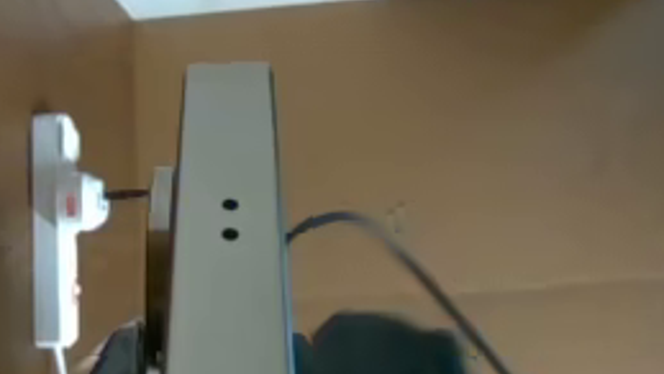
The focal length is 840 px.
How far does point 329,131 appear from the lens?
116.6 centimetres

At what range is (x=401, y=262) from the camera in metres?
1.15

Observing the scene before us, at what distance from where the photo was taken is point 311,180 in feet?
3.81

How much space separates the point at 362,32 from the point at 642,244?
0.46 meters

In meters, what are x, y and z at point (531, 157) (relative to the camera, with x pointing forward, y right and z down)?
(1.155, 0.263, -0.043)

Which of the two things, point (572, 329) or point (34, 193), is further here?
point (572, 329)

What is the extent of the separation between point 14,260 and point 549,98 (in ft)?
2.47

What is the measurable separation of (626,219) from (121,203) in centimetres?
65.5

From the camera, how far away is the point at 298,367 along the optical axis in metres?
0.09

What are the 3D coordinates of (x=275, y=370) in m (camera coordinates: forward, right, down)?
(0.082, -0.006, 0.017)

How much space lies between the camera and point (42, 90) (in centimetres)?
78.0

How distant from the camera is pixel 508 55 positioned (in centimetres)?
116.7

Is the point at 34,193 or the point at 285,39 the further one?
the point at 285,39

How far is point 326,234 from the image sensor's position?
1156 mm

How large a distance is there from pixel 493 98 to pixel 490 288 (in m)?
0.25

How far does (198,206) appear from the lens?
9.6 cm

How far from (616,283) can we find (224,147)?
3.637 ft

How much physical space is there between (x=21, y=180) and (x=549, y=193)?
0.71 meters

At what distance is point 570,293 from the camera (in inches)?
44.96

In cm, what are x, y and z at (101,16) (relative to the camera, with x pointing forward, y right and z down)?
(102.9, -29.7, -21.8)
